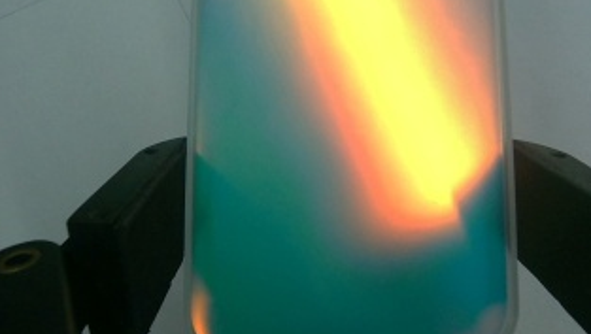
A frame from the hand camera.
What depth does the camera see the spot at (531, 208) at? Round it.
The spot at (531, 208) sits about 0.08 meters away.
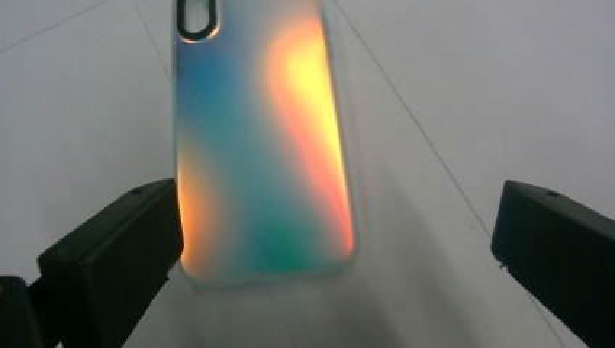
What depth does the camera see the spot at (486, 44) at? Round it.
The spot at (486, 44) sits about 0.15 meters away.
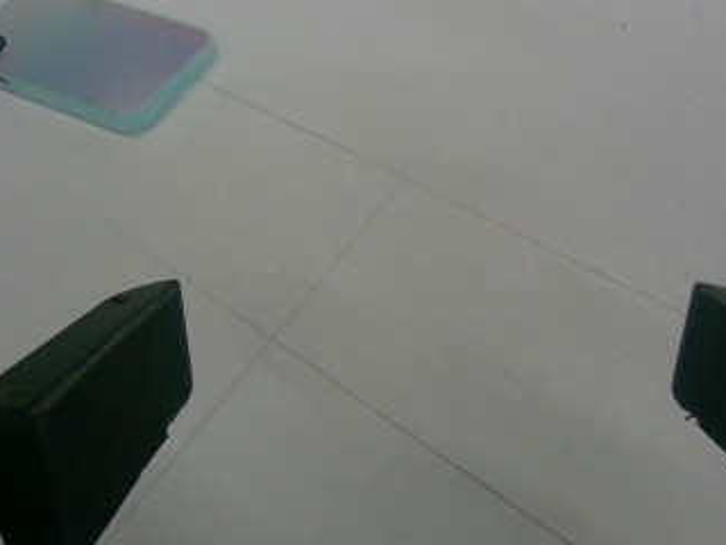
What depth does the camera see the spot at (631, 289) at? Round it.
The spot at (631, 289) sits about 0.19 meters away.
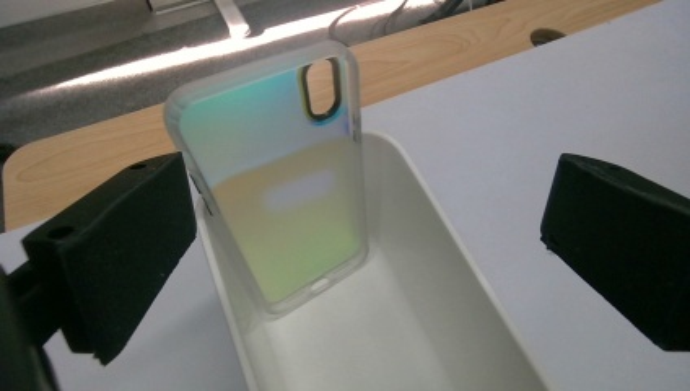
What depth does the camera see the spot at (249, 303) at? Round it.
The spot at (249, 303) sits about 0.20 meters away.
